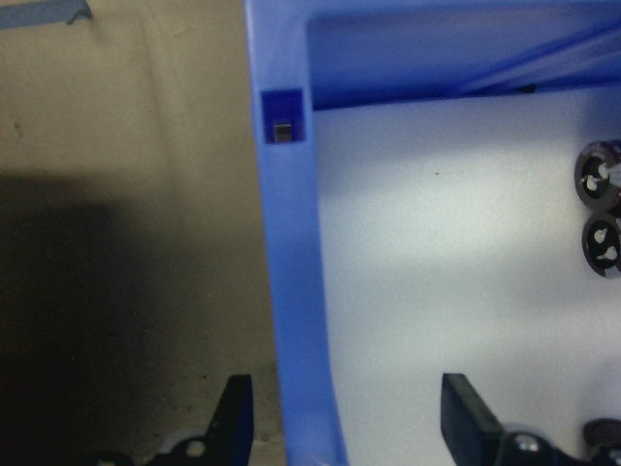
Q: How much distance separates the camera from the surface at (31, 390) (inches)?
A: Roughly 9.3 inches.
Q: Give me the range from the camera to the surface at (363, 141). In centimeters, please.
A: 19.8 centimeters, roughly.
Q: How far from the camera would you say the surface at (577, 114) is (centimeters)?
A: About 20.4 centimeters from the camera.
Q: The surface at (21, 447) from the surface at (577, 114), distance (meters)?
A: approx 0.330 meters
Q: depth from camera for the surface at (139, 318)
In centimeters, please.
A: 23.3 centimeters, roughly.
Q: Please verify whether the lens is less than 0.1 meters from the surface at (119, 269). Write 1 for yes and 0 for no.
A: 0
